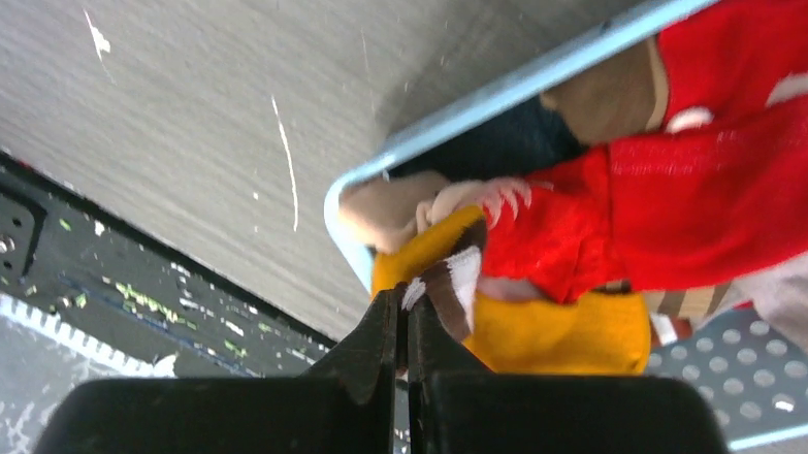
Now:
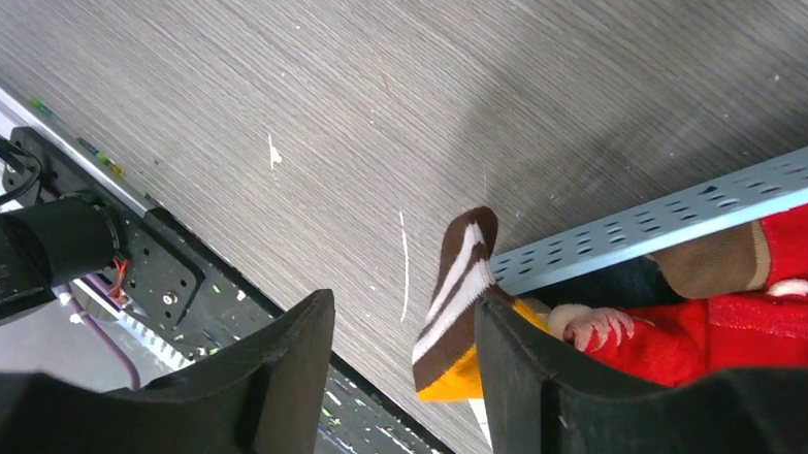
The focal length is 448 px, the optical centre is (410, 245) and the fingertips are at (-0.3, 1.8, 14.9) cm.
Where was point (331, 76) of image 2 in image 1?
out of view
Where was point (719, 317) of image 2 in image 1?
[620, 164]
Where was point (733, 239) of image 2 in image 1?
[632, 70]
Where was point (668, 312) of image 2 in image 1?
[568, 168]
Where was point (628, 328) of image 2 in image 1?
[526, 196]
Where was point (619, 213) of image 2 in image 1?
[514, 70]
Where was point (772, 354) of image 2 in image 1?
[671, 195]
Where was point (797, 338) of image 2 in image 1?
[693, 173]
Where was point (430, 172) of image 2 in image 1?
[300, 45]
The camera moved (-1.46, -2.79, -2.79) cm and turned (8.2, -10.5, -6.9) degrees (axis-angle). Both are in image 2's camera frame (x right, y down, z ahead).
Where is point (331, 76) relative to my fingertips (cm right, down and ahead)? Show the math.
Same point in image 1: out of view, so can't triangulate
Estimated depth ≈ 27.3 cm
Right of the camera = (x − centre x) × depth ÷ focal length = (331 − 410) × 27.3 ÷ 448 = -4.8 cm
Down from the camera = (y − centre y) × depth ÷ focal length = (76 − 245) × 27.3 ÷ 448 = -10.3 cm
Offset = (right, down, depth) − fingertips = (-4.8, -10.3, 27.3) − (-0.3, 1.8, 14.9) = (-4.5, -12.1, 12.4) cm
Between the fingers? no
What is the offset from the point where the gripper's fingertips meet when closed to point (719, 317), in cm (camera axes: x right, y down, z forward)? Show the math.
Same point in image 1: (620, 164)
Lens distortion: small
With the camera's turn undone = (620, 164) rotated by (-8.2, 10.5, 6.9) degrees = (733, 257)
Shift in y = 257 − 317 = -60 px
Pixels from centre = 257 − 245 = 12 px
Depth = (focal length × move down − pixels from centre × move ahead) ÷ shift = (448 × (-2.79) − 12 × (-2.79)) ÷ (-60) = (-1249.92 − (-33.48)) ÷ (-60) = -1216.44 ÷ (-60) = 20.3 cm
Right of the camera ≈ 14.2 cm
Down from the camera ≈ 3.3 cm
Offset = (right, down, depth) − fingertips = (14.2, 3.3, 20.3) − (-0.3, 1.8, 14.9) = (14.5, 1.5, 5.4) cm
Between the fingers? no
